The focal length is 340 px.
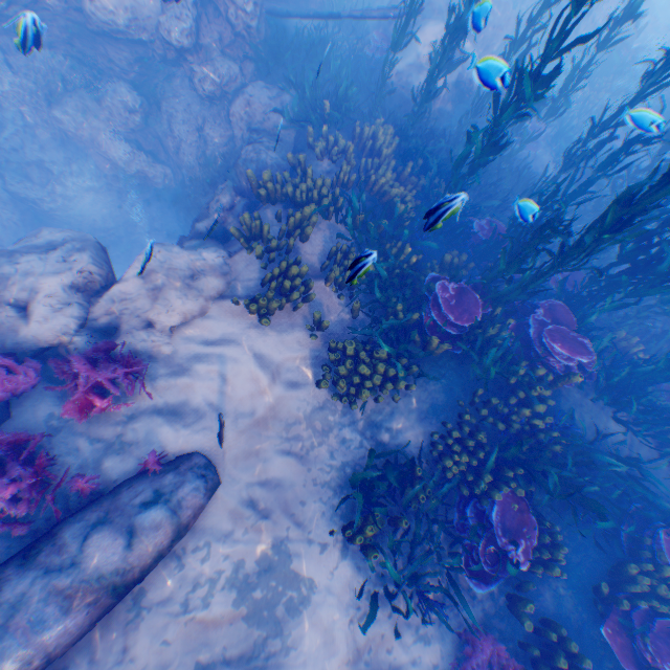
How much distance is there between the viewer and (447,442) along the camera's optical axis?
6.27m

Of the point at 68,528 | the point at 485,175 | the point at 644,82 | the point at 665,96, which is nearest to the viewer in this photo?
the point at 68,528

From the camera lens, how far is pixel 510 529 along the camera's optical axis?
5.66 meters

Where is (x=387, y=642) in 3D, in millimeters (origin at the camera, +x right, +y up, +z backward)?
(840, -4883, -5324)

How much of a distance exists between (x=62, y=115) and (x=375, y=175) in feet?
35.8

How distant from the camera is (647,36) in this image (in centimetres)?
2134

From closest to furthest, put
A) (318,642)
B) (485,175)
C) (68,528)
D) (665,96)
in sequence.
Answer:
(68,528), (318,642), (485,175), (665,96)

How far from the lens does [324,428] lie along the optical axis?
6523 millimetres

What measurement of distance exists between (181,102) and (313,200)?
7.65m

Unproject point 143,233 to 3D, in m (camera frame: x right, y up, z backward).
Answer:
(-9.12, 4.82, -15.98)

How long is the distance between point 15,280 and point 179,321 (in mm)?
2932

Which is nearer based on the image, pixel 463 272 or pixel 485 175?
pixel 463 272

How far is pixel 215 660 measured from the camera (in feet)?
15.3

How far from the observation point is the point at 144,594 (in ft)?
15.5

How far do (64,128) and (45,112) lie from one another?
0.87 metres

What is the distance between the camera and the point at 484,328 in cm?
717

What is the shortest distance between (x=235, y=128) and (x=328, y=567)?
453 inches

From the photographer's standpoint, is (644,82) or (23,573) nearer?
(23,573)

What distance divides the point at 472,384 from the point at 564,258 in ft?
9.29

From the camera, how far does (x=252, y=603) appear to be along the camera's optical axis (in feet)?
16.5

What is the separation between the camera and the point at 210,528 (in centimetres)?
525

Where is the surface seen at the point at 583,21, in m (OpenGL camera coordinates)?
(11.54, 14.55, -15.55)

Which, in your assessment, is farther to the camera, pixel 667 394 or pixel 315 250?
pixel 667 394
